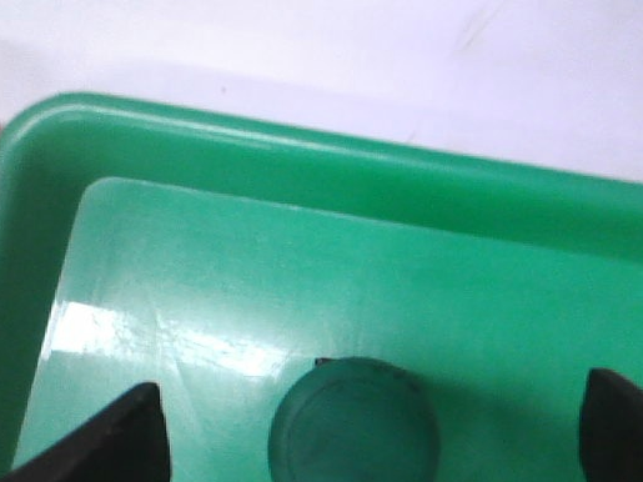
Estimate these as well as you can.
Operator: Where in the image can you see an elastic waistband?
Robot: elastic waistband not visible
Operator: Please estimate how far the round green cap lies ahead of the gripper tips along its pointing axis. A rough figure will do.
Robot: 0.02 m
